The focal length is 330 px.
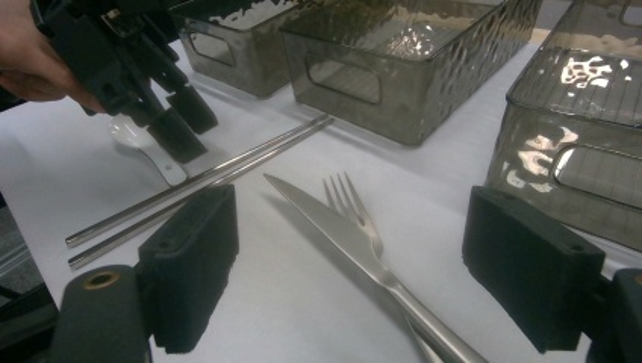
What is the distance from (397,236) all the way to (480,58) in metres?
0.187

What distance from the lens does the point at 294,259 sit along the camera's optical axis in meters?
0.214

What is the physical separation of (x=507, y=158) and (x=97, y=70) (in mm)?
253

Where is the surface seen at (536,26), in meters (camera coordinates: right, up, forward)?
(0.283, 0.204, 0.428)

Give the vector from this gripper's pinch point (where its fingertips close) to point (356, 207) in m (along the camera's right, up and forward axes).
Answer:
(0.017, -0.013, 0.126)

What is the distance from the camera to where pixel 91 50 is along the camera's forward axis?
193mm

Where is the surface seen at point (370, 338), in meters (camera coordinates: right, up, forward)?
(0.026, -0.083, 0.174)

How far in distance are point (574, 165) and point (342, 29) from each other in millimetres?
270

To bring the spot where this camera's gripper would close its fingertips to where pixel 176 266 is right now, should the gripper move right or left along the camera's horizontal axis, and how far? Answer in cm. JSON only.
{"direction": "left", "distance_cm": 3.8}

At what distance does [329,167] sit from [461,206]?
0.105 m

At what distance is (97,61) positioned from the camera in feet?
0.641

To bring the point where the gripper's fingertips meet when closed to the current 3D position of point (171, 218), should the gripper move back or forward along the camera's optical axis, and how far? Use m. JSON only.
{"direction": "back", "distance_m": 0.032}

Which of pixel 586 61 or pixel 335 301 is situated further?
pixel 586 61

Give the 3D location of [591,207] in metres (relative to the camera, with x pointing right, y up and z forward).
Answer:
(0.153, -0.015, 0.185)

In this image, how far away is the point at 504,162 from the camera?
0.663 feet

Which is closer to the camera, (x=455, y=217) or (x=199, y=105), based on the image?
(x=455, y=217)

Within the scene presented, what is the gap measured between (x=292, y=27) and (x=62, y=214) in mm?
261

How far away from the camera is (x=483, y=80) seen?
32.3 cm

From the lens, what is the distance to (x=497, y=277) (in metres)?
0.087

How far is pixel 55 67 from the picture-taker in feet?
0.684

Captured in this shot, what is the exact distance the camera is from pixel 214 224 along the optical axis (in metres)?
0.083

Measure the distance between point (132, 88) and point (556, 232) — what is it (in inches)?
9.06

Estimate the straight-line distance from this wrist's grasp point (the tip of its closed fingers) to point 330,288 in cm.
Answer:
10.2

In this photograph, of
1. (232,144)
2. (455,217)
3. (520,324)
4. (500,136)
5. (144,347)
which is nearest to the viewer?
(144,347)

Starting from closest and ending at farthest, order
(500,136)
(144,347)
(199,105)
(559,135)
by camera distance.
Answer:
(144,347), (559,135), (500,136), (199,105)

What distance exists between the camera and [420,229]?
0.218 meters
